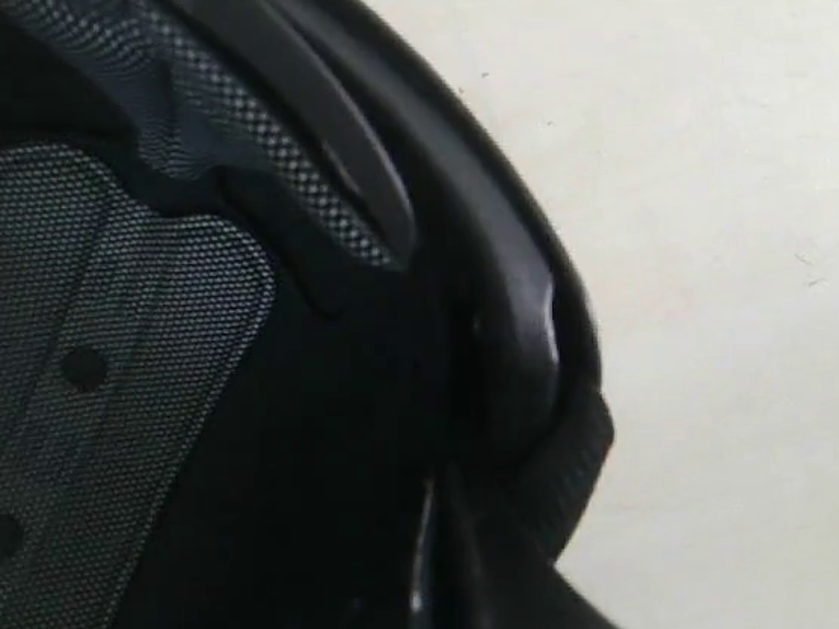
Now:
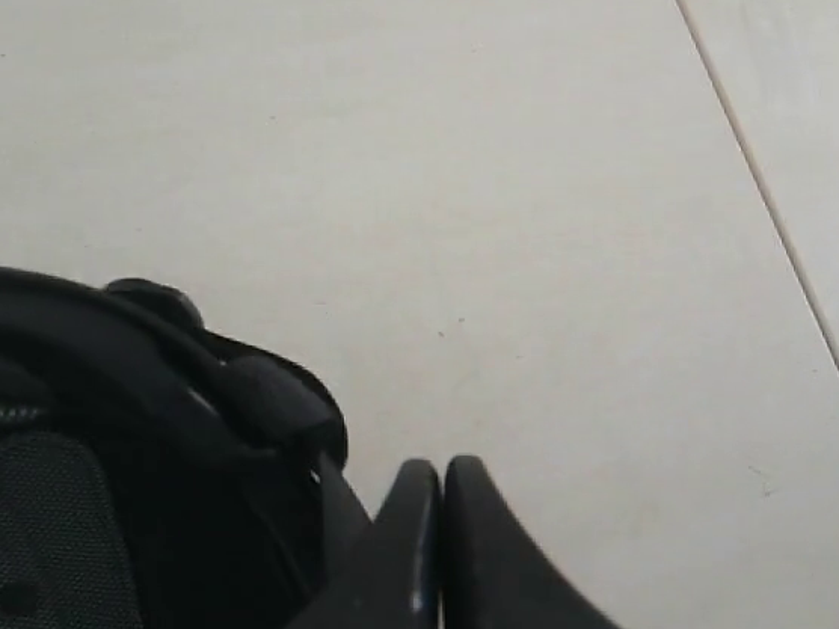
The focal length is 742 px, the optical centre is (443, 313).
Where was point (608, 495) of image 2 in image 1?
[642, 282]
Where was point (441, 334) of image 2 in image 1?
[458, 92]
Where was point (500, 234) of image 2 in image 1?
out of view
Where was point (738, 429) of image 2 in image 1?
[784, 216]
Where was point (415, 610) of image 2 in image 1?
on the gripper
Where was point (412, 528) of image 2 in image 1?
on the gripper
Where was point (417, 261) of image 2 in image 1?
[429, 3]
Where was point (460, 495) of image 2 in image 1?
on the gripper
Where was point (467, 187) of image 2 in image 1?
out of view
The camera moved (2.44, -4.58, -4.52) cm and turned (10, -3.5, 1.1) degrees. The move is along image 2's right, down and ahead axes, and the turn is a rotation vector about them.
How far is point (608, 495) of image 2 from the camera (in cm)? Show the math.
Same point in image 1: (642, 282)
Lens distortion: small
Corrected for the turn = (642, 282) rotated by (-10, 3.5, -1.1) degrees = (694, 408)
Parallax in y = 408 − 495 = -87 px
Pixels from centre = 408 − 313 = 95 px
Depth = (focal length × move down − pixels from centre × move ahead) ÷ parallax = (742 × (-4.58) − 95 × (-4.52)) ÷ (-87) = (-3398.36 − (-429.4)) ÷ (-87) = -2968.96 ÷ (-87) = 34.1 cm
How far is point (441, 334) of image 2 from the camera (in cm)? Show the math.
Same point in image 1: (458, 92)
Lens distortion: small
Corrected for the turn = (458, 92) rotated by (-10, 3.5, -1.1) degrees = (499, 226)
Parallax in y = 226 − 334 = -108 px
Pixels from centre = 226 − 313 = -87 px
Depth = (focal length × move down − pixels from centre × move ahead) ÷ parallax = (742 × (-4.58) − (-87) × (-4.52)) ÷ (-108) = (-3398.36 − 393.24) ÷ (-108) = -3791.6 ÷ (-108) = 35.1 cm
